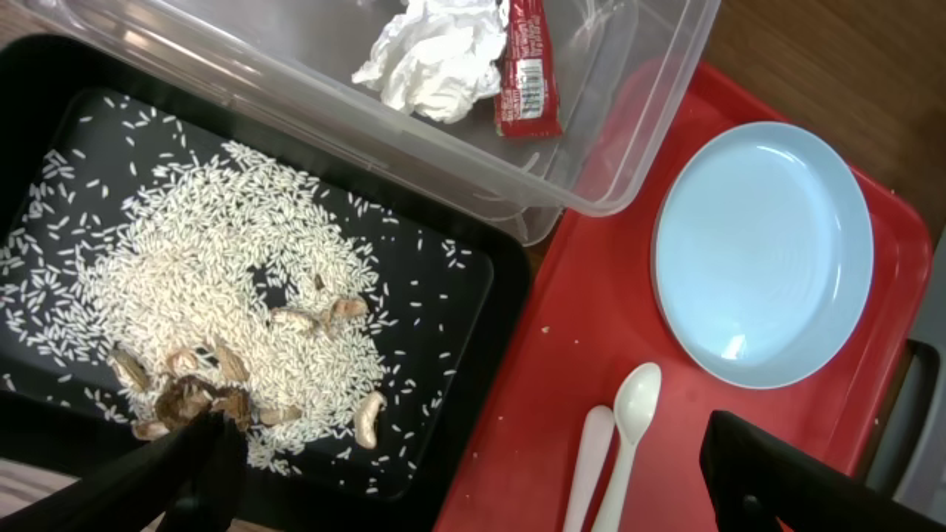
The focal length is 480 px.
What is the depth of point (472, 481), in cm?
30.4
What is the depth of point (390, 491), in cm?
29.2
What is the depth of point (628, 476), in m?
0.326
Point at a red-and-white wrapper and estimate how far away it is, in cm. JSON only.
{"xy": [526, 101], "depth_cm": 27.9}
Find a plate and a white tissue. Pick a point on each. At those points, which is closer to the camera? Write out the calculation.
Plate: at (763, 243), depth ≈ 35.3 cm
White tissue: at (432, 71), depth ≈ 26.1 cm
Depths: 26.1 < 35.3
Answer: white tissue
